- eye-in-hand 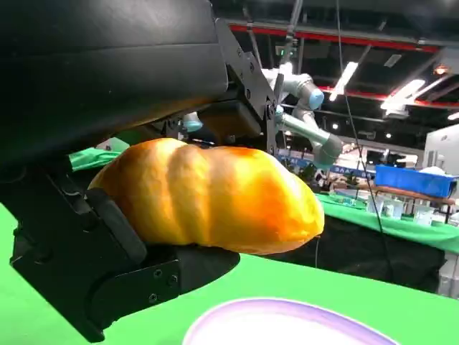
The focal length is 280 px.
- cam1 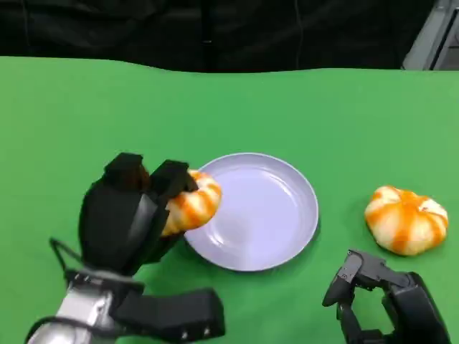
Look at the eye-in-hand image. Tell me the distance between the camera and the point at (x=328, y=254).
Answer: approximately 0.91 meters
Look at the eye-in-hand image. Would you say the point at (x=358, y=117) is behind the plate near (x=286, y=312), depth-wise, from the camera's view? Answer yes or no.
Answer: yes
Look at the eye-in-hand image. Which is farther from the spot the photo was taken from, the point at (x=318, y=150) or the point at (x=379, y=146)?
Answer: the point at (x=379, y=146)
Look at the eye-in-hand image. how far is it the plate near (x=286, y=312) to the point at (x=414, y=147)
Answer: approximately 6.46 meters
